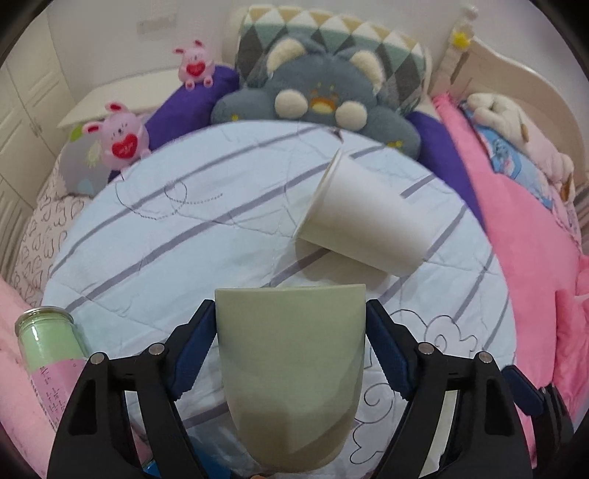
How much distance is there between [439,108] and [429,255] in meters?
0.86

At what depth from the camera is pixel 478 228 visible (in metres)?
0.21

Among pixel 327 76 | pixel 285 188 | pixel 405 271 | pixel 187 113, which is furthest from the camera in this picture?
pixel 327 76

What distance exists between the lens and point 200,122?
50.0 cm

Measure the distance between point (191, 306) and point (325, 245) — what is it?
0.346 ft

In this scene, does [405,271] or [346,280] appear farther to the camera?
[346,280]

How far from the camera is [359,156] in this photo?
0.751 ft

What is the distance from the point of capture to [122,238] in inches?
6.46

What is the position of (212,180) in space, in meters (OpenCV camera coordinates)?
(-0.071, -0.057, 0.197)

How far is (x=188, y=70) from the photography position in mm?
467

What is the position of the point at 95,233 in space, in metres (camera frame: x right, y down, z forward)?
(-0.189, -0.008, 0.162)

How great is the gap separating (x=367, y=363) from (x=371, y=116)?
646mm

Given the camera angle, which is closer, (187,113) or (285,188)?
(285,188)

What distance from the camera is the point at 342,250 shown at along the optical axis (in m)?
0.15

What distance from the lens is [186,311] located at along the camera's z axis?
14.8cm

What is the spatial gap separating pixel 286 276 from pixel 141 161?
0.20 metres

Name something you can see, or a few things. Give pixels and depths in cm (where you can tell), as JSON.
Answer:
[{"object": "pink label", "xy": [56, 385]}, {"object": "pale green ceramic cup", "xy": [291, 372], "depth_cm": 8.7}]

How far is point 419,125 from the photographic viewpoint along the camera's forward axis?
554 millimetres
